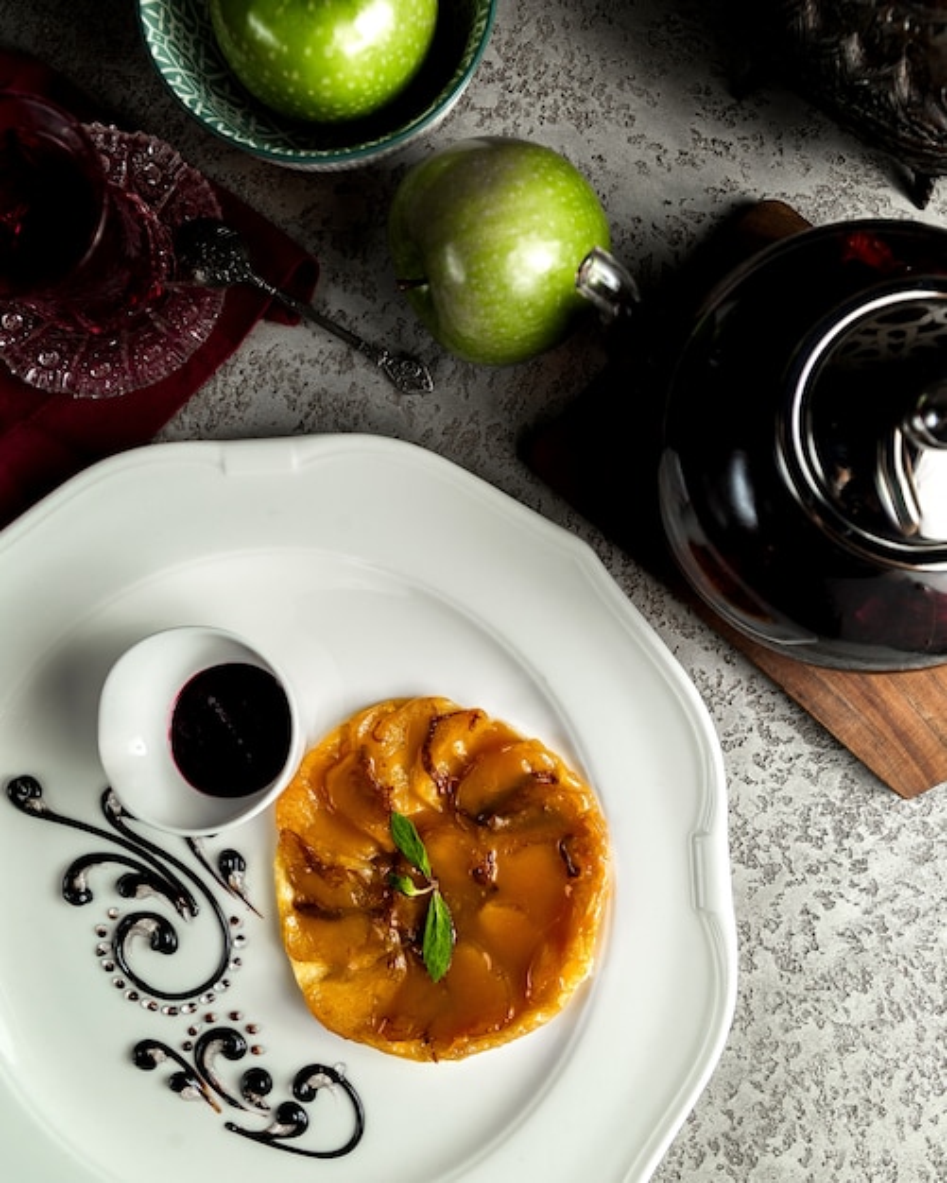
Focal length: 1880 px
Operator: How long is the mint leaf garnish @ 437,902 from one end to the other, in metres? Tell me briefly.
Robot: About 0.058 metres.
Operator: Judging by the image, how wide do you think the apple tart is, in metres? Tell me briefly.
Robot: Best guess: 0.117 metres.
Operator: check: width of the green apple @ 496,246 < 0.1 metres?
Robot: Yes
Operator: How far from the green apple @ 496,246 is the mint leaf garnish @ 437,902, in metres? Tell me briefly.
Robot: About 0.223 metres, straight-line.
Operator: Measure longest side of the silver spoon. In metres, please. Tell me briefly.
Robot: Probably 0.104 metres.
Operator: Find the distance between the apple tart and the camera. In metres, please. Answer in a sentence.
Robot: Its depth is about 0.660 metres.
